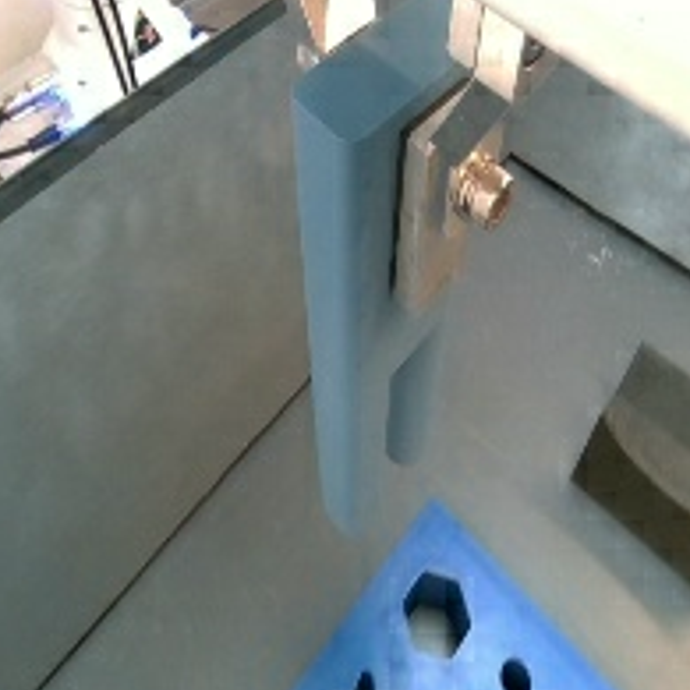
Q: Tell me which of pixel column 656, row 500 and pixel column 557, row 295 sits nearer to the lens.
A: Pixel column 656, row 500 is nearer the lens.
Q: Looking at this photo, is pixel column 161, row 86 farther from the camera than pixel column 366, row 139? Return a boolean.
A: true
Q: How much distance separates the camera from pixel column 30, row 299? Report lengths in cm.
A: Somewhere near 37.9 cm.
